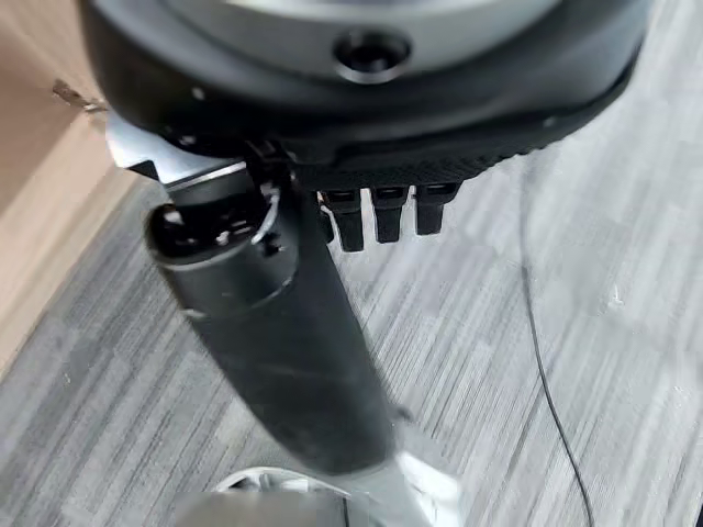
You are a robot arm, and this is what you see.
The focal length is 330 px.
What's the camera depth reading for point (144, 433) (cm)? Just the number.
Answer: 44.7
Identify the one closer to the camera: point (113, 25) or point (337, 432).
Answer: point (113, 25)
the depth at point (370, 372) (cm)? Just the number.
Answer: 10.2
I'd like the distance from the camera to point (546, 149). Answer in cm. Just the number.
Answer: 54.0
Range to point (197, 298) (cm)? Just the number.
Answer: 6.2
